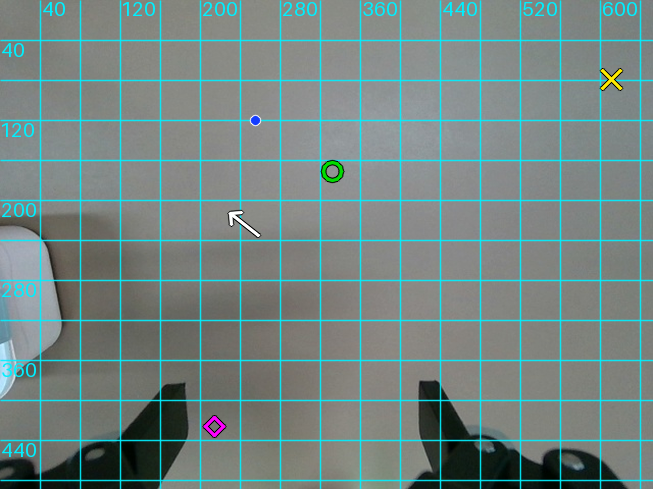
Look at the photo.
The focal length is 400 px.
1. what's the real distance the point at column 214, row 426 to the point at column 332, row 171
roughly 45.9 centimeters
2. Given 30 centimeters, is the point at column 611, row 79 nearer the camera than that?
no
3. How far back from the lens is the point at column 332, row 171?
roughly 57.9 centimeters
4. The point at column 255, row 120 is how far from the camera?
roughly 56.7 centimeters
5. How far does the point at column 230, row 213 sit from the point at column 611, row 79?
roughly 58.1 centimeters
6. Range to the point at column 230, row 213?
roughly 59.1 centimeters
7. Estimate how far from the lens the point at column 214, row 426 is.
roughly 65.1 centimeters
